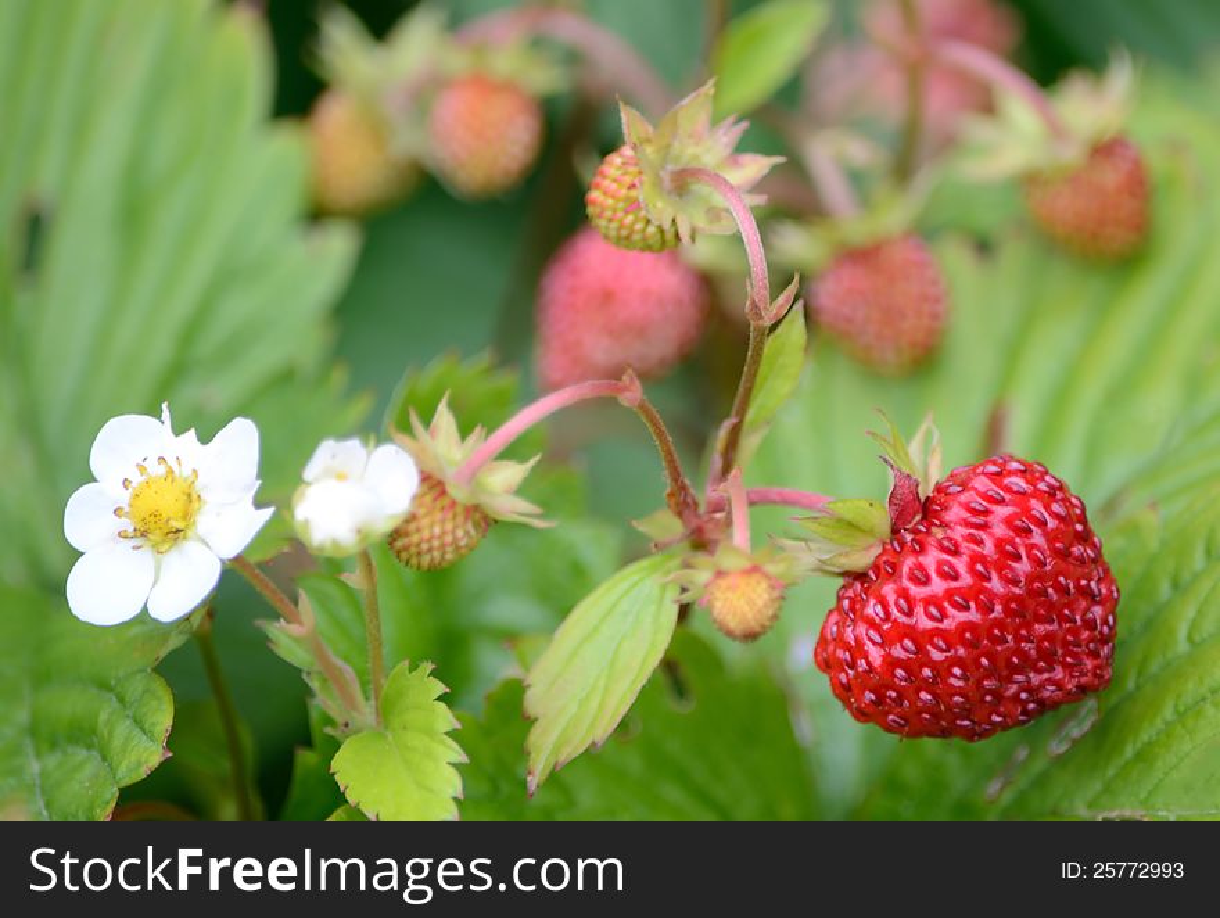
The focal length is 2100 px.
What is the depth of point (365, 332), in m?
0.215
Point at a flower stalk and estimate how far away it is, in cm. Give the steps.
Position in the image: (226, 717)
Edges: (204, 612), (251, 820)
Span in pixels = √((251 - 204)² + (820 - 612)²) = 213 px
Physical span ≈ 1.5 cm
Distance = focal length × physical span / span in pixels = 2100 × 1.5 / 213 = 14.8 cm
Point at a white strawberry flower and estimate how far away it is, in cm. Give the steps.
Position in the image: (158, 516)
Edges: (81, 619), (236, 419)
Span in pixels = √((236 - 81)² + (619 - 419)²) = 253 px
Physical span ≈ 1.5 cm
Distance = focal length × physical span / span in pixels = 2100 × 1.5 / 253 = 12.5 cm
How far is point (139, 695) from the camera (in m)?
0.133
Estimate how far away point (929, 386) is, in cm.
17.5
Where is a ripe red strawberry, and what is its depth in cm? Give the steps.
Position in the image: (975, 609)
Edges: (844, 706), (1088, 526)
Span in pixels = √((1088 - 844)² + (706 - 526)²) = 303 px
Physical span ≈ 1.9 cm
Distance = focal length × physical span / span in pixels = 2100 × 1.9 / 303 = 13.2 cm
